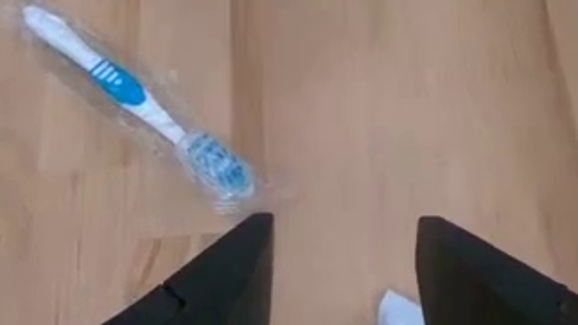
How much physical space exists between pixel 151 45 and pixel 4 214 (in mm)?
99

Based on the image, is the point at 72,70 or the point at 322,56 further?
the point at 72,70

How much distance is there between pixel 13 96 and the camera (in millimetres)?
280

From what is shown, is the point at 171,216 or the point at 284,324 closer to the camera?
the point at 284,324

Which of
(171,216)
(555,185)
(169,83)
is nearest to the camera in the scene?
(555,185)

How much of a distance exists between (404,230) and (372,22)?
0.093 m

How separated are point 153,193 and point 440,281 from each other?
0.177 m

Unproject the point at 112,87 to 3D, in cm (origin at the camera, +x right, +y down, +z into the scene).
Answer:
(-7.8, -3.4, 26.0)

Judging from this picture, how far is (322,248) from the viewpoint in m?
0.227

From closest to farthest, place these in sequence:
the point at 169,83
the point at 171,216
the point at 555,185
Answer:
the point at 555,185 < the point at 171,216 < the point at 169,83

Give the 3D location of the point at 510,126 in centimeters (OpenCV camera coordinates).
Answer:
(8.7, -1.4, 22.7)

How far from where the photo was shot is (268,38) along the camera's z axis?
0.262 metres

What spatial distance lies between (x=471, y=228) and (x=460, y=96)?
0.179 feet

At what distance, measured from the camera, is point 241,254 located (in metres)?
0.086

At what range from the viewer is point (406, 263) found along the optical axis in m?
0.220

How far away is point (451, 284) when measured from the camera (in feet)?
0.287

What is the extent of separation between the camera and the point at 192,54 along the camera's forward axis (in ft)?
0.876

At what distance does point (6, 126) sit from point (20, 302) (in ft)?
0.273

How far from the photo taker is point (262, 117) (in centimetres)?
25.0

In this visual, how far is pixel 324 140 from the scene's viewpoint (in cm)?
24.1

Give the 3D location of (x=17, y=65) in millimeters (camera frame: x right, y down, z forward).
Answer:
(-133, -48, 286)

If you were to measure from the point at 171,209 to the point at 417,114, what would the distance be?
0.109 metres

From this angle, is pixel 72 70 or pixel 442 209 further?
pixel 72 70
